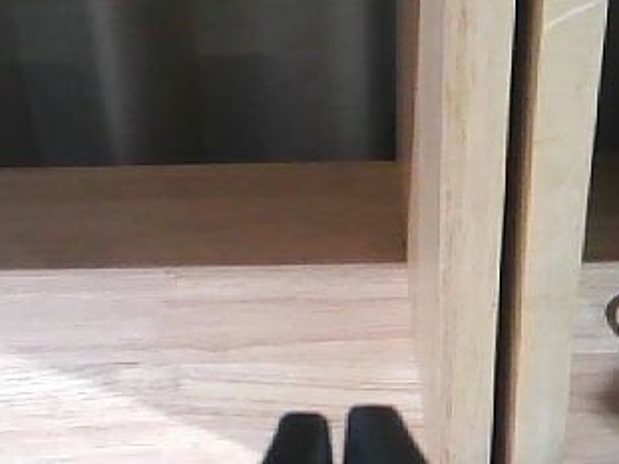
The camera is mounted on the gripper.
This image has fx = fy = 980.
Q1. The point at x=134, y=237 or the point at x=544, y=186: which one is nearer the camera?
A1. the point at x=544, y=186

Q2. The point at x=94, y=192 and the point at x=375, y=449: distance (cm)?
A2. 49.1 cm

Q3. Let me check the distance from the point at x=426, y=361 to the point at x=436, y=138. Answer in cm.
A3. 9.6 cm

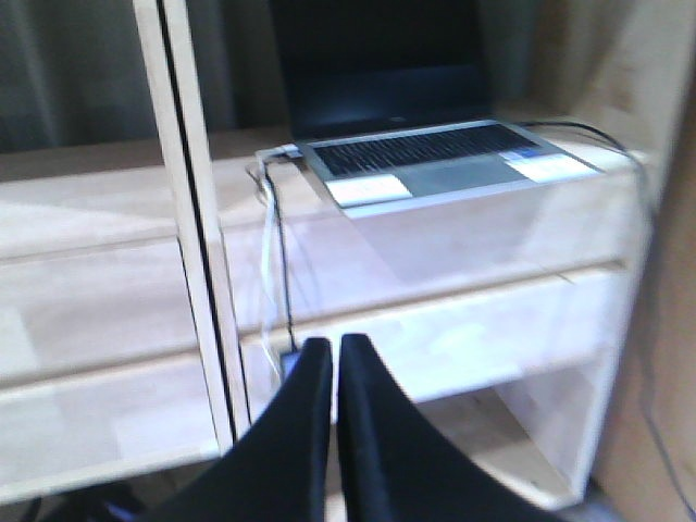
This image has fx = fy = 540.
Q4. The point at x=333, y=234 or the point at x=524, y=56: which one is nearer the camera?
A4. the point at x=333, y=234

Q5. The point at x=593, y=327 and the point at x=58, y=456: distance (cm)?
A5. 73.7 cm

Q6. Let me check the distance from the point at x=654, y=467 to the point at x=671, y=436. Answer in cm.
A6. 9.3 cm

